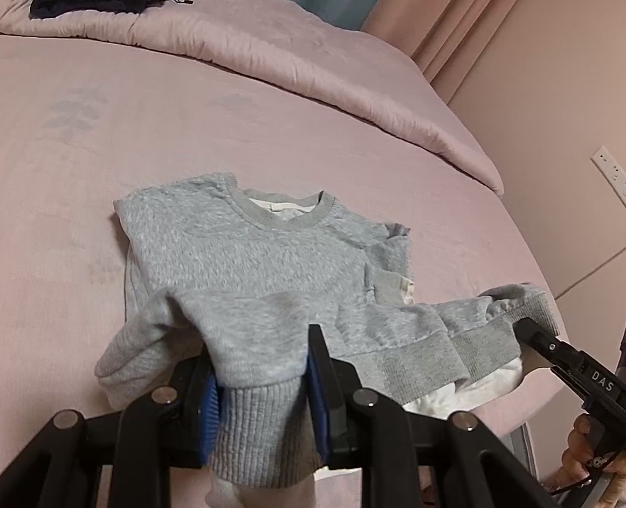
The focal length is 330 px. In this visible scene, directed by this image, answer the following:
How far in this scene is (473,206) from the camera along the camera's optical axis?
2.623 feet

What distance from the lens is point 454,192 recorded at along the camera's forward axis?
0.785 metres

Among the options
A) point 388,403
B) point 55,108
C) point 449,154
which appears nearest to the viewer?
point 388,403

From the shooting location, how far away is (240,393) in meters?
0.090

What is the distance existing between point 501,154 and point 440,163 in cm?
82.7

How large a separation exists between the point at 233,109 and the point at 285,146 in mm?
114

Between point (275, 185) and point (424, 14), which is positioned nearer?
point (275, 185)

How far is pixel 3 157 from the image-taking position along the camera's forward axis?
236mm

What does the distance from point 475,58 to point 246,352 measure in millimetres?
1962

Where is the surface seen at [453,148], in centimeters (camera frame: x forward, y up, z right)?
(86.6, 30.0, 41.3)

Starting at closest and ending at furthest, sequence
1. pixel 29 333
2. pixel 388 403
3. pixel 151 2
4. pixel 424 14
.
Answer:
pixel 388 403 → pixel 29 333 → pixel 151 2 → pixel 424 14

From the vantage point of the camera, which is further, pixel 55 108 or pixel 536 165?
pixel 536 165

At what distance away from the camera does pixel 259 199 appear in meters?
0.396

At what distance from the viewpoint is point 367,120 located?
77.0cm

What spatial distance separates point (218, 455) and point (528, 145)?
168.9 cm

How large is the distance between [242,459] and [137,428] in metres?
0.042

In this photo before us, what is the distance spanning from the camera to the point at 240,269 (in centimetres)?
31.3

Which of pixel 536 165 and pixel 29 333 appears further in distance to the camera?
pixel 536 165

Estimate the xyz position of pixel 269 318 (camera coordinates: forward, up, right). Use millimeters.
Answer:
(119, -24, -16)

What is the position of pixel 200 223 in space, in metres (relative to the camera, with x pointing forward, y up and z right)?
(0.332, 0.032, -0.118)

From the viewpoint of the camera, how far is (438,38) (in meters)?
1.326

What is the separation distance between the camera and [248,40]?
581 mm
